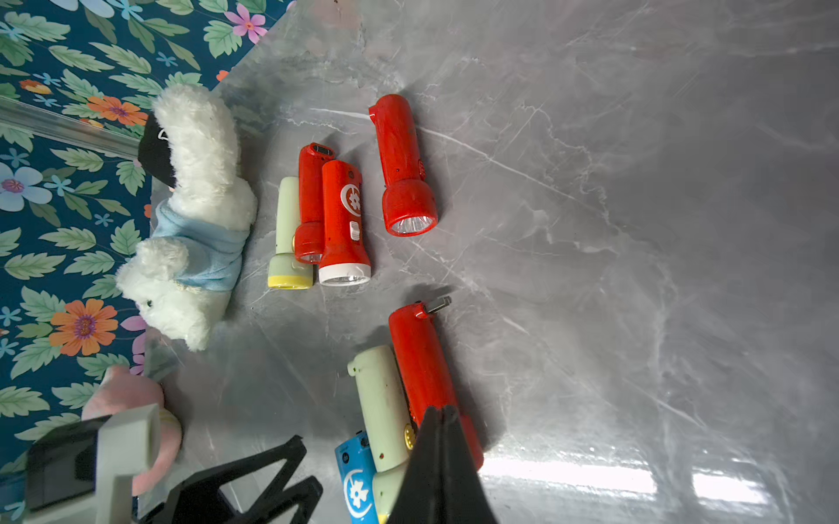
After going 0.2 metres forward, am I still short of the prong seen at x=438, y=302? Answer: No.
Is the closest approach of the TCP's axis to the prong seen at x=438, y=302 within 0.028 metres? Answer: No.
